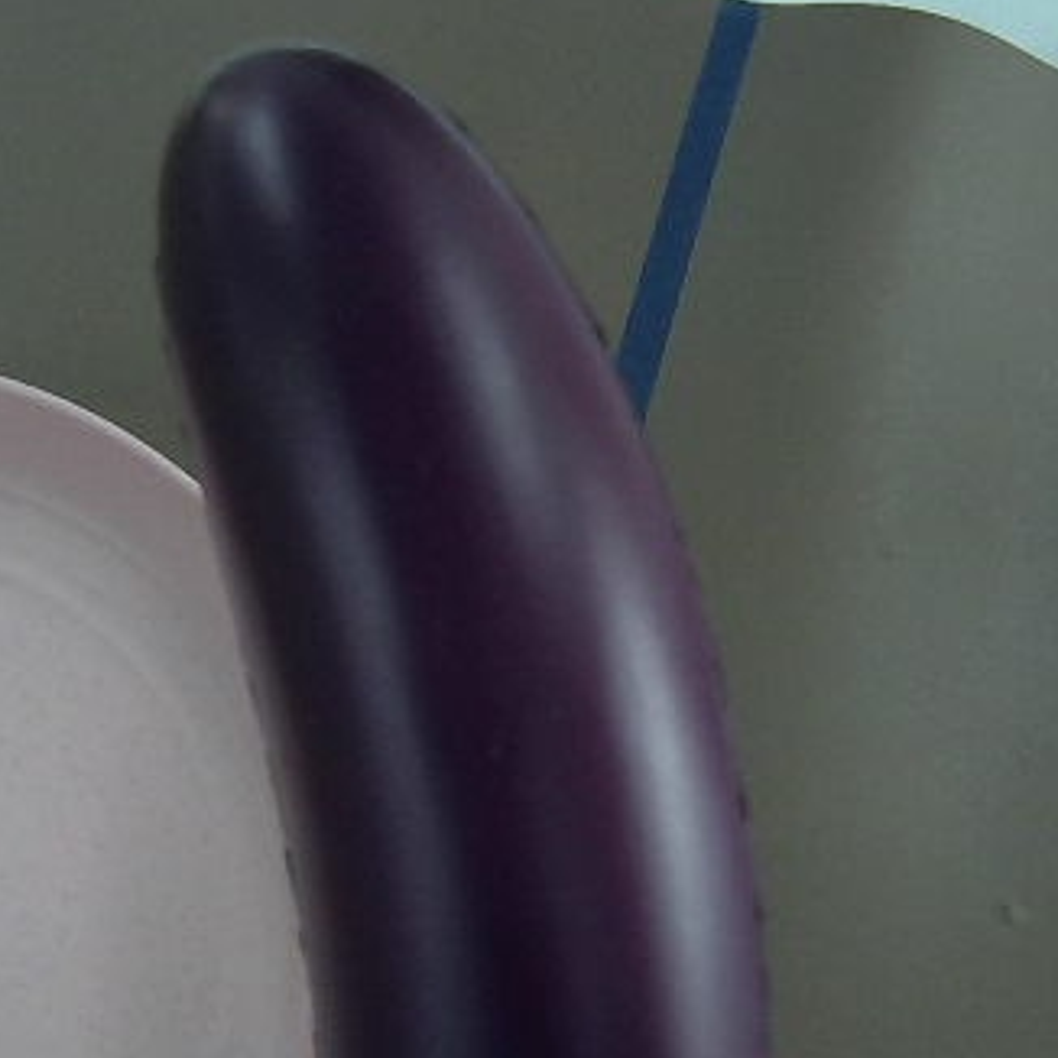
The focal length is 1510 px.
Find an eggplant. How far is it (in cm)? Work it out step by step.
Position in the image: (465, 598)
Edge pixels: (265, 732), (711, 645)
Span in the image = sqrt((711 - 265)**2 + (732 - 645)**2) = 454 px
Real span ~ 2.9 cm
Distance = focal length * real span / span in the image = 1510 * 2.9 / 454 = 9.6 cm
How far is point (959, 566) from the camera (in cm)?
31.4
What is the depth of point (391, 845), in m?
0.088
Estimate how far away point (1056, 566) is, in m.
0.314
